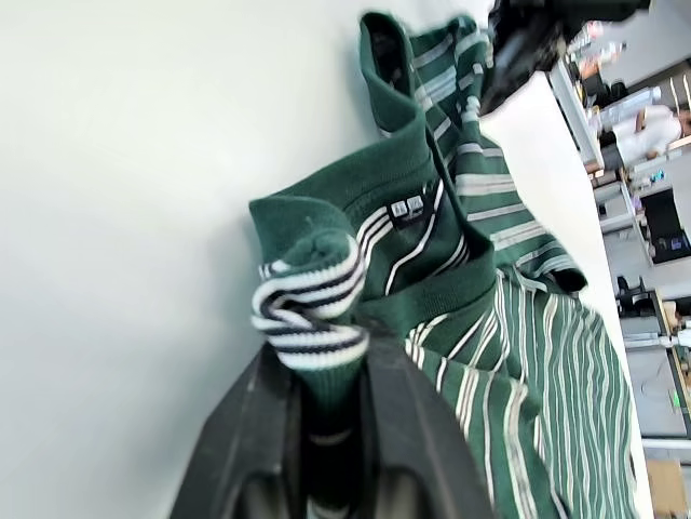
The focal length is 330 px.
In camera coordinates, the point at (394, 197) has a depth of 0.13 m.
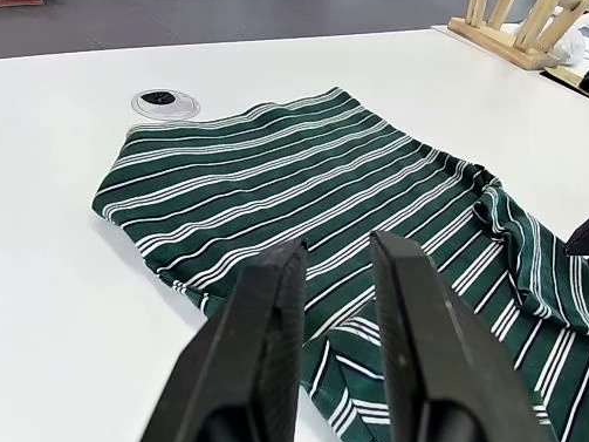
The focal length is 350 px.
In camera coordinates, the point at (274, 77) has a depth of 0.50 m.
